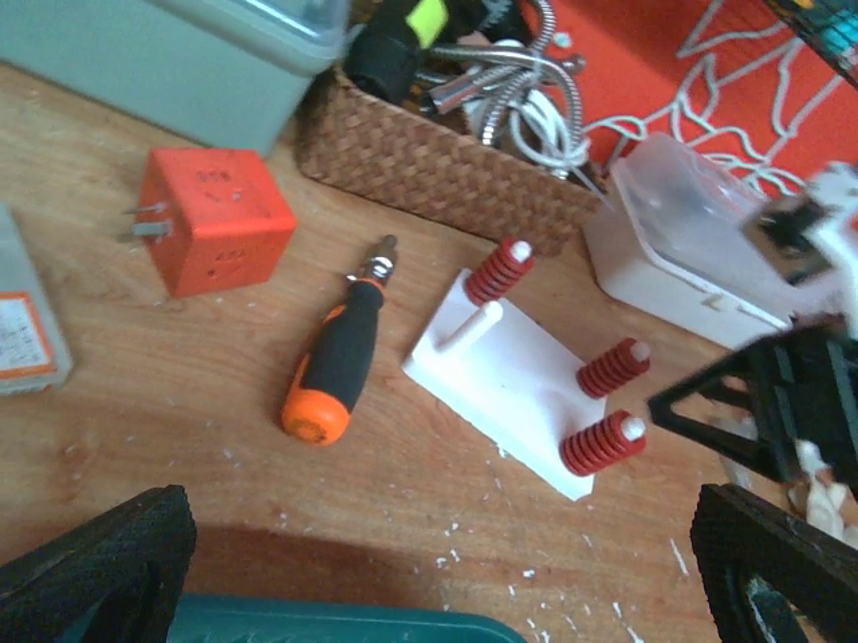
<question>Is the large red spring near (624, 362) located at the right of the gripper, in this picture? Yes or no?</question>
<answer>Yes</answer>
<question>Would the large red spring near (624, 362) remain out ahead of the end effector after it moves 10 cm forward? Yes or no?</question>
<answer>Yes</answer>
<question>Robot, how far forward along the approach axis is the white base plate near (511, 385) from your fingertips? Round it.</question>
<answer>Something like 25 cm.</answer>
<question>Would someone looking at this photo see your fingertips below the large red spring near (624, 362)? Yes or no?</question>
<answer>Yes.</answer>
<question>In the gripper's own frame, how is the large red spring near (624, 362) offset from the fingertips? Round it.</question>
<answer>Move 14 cm to the right, 12 cm down and 27 cm forward.</answer>
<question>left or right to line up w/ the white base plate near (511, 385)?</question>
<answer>I'm going with right.</answer>
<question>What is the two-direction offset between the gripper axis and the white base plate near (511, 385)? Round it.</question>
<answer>To center the white base plate near (511, 385) on the tool axis, the gripper moves 5 cm to the right and 13 cm down.</answer>
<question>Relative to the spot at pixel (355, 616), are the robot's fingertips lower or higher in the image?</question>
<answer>In the image, the robot's fingertips appear higher than the spot at pixel (355, 616).</answer>
